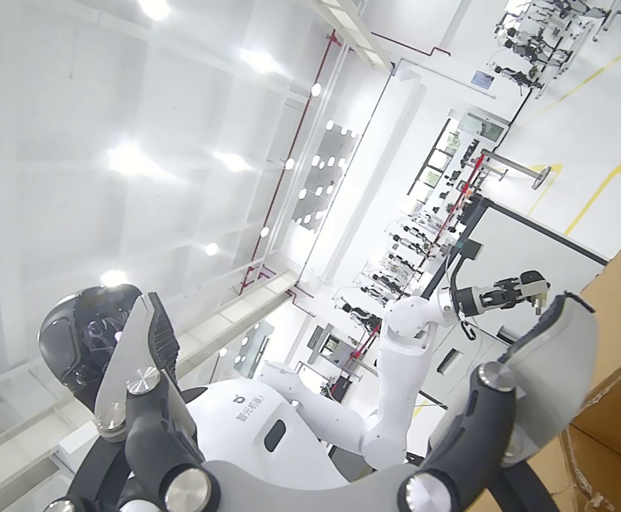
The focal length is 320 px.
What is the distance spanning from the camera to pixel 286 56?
4.120 meters

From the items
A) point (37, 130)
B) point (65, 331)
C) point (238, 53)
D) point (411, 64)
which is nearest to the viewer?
point (65, 331)

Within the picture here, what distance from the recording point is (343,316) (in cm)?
611.4

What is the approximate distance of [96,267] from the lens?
3.438m

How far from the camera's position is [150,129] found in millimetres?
3180

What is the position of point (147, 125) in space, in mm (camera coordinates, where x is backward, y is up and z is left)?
(-3135, 1279, 1554)

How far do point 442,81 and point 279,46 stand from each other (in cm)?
261.8

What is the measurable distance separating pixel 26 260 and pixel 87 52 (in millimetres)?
1833

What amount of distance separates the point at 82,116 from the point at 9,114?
1.659 feet

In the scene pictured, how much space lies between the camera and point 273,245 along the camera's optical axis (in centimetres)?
621.8

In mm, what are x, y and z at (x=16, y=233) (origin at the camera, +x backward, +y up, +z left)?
(-2686, 188, 2421)

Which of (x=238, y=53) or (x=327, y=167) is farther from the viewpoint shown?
(x=327, y=167)

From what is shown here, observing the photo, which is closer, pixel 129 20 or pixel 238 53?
pixel 129 20

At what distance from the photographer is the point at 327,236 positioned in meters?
6.314

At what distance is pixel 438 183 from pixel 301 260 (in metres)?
2.937

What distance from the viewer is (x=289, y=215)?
6115 millimetres

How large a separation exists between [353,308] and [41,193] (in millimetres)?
4661

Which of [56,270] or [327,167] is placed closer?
[56,270]

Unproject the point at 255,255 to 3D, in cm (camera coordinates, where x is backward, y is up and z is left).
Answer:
(-577.0, 5.2, 87.8)

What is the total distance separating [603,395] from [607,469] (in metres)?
0.071

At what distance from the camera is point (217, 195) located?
4344 millimetres

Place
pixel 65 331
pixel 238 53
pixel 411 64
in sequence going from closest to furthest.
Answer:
1. pixel 65 331
2. pixel 238 53
3. pixel 411 64

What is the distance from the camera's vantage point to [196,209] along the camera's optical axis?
415.2 centimetres
